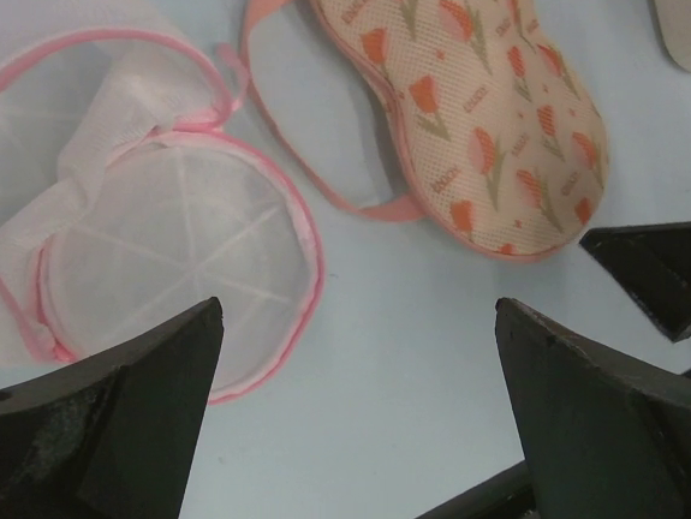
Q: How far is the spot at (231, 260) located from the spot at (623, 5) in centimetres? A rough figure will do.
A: ~43 cm
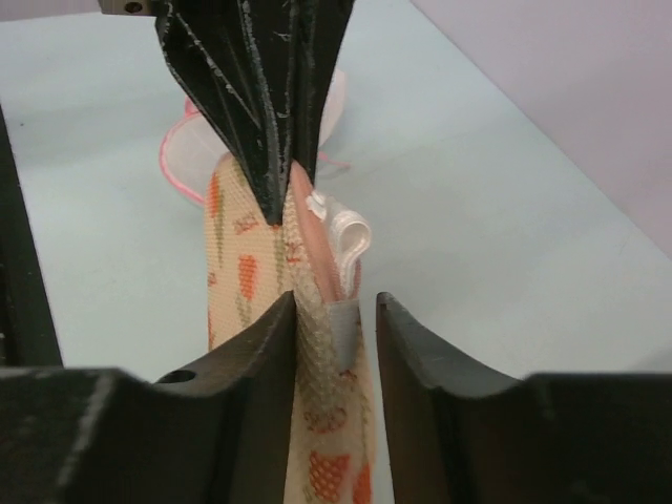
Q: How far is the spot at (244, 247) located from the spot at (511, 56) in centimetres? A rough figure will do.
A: ~66 cm
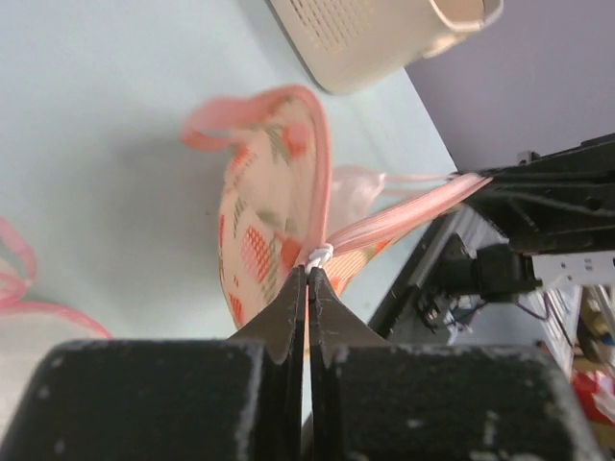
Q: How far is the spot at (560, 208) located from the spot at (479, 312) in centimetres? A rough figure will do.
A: ~52 cm
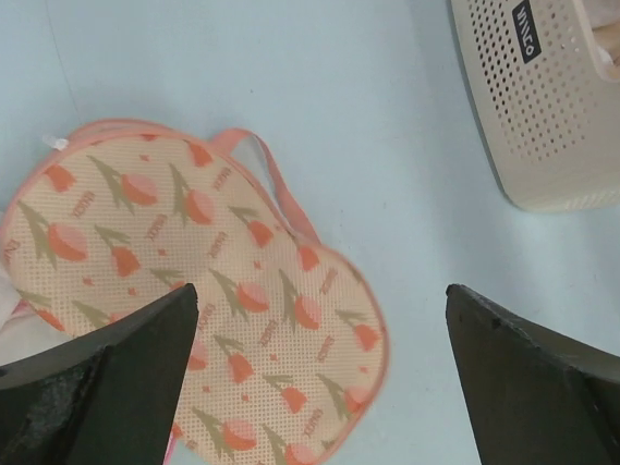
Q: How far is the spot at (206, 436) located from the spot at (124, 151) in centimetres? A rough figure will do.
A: ~22 cm
